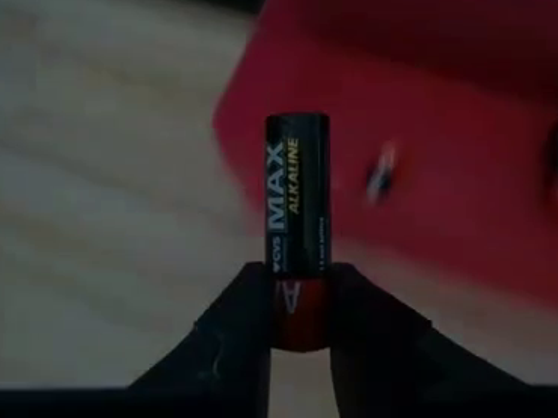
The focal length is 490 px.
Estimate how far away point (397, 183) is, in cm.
23.9
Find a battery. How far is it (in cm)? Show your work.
Position in the image: (297, 132)
Endpoints: (295, 113), (300, 350)
Apparent size = sqrt((300 - 295)^2 + (350 - 113)^2) = 237 px
True size ≈ 4.6 cm
Depth = focal length * true size / apparent size = 490 * 4.6 / 237 = 9.5 cm
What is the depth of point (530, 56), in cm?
23.9
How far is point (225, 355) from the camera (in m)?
0.06
